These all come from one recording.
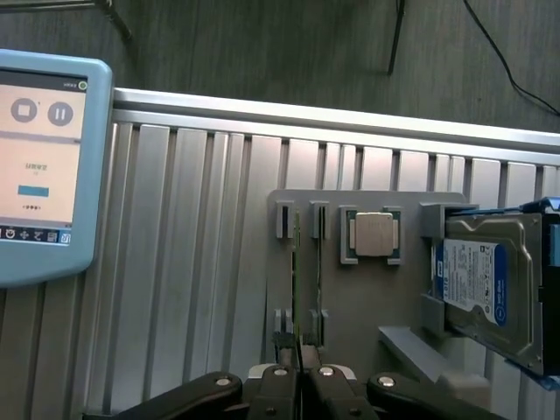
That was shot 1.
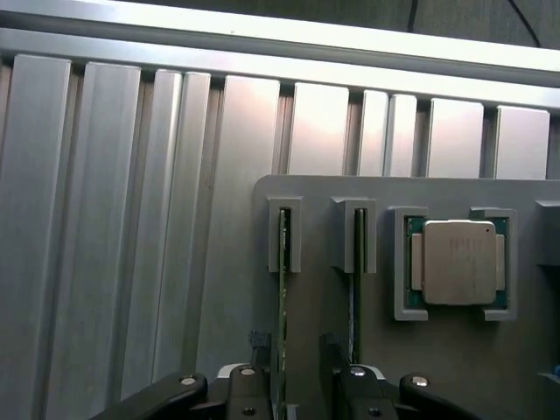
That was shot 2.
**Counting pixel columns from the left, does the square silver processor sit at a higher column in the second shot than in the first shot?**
yes

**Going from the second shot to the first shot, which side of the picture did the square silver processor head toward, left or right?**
left

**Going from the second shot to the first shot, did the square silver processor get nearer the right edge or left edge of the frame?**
left edge

